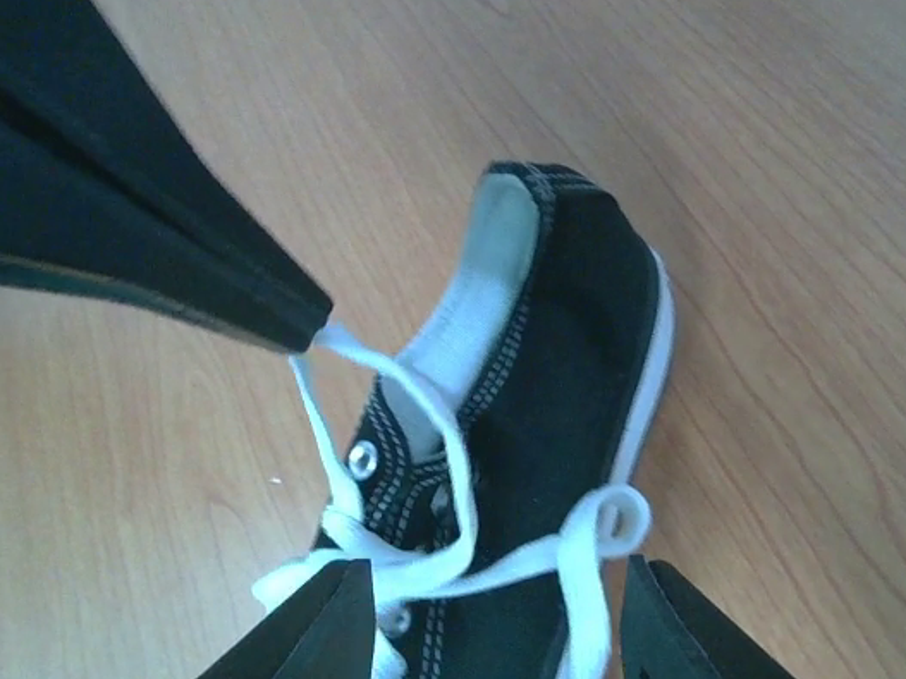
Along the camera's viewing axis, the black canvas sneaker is 19.3 cm out.
